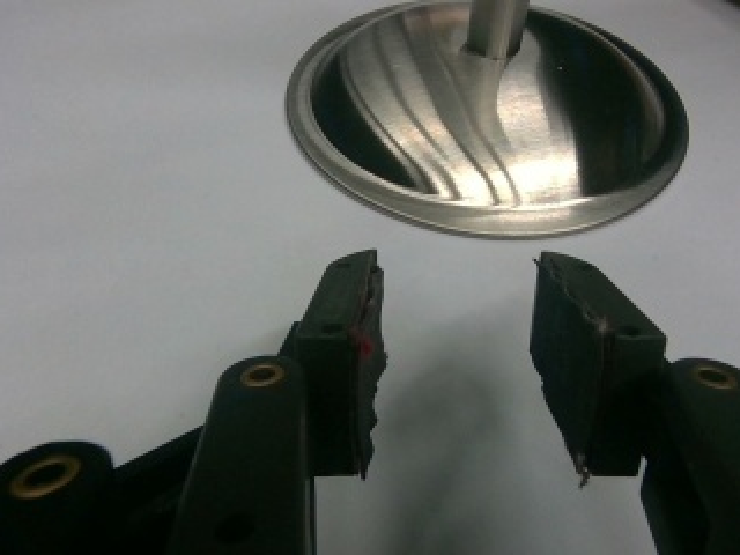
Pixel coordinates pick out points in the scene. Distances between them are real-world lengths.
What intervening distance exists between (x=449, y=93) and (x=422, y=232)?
0.062 metres

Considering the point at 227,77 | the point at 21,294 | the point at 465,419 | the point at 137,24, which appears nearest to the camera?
the point at 465,419

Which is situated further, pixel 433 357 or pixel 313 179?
pixel 313 179

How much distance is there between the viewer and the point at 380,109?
0.575 ft

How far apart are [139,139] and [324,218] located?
0.249ft

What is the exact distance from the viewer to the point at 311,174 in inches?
6.46

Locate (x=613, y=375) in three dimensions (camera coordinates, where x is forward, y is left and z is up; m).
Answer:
(0.060, -0.030, -0.012)

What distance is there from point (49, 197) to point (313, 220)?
8.2cm

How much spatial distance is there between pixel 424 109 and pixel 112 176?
0.104 metres

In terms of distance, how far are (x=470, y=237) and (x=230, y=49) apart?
0.450ft

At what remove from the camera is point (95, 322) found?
13.3cm

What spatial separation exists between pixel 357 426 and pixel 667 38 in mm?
235

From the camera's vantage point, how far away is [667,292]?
13.1 cm

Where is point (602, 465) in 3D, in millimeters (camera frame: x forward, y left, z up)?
(64, -31, -25)

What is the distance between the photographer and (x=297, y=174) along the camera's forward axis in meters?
0.164

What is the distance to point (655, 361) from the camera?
59mm

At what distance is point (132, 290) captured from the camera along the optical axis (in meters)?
0.139

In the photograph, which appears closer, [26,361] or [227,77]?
[26,361]

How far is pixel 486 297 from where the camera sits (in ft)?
0.436

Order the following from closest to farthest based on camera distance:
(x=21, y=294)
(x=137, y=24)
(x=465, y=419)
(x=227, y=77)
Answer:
(x=465, y=419), (x=21, y=294), (x=227, y=77), (x=137, y=24)

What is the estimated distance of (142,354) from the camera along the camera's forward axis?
0.127m

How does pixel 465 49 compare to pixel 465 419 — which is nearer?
pixel 465 419

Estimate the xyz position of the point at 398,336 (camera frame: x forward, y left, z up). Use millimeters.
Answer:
(127, -8, -15)
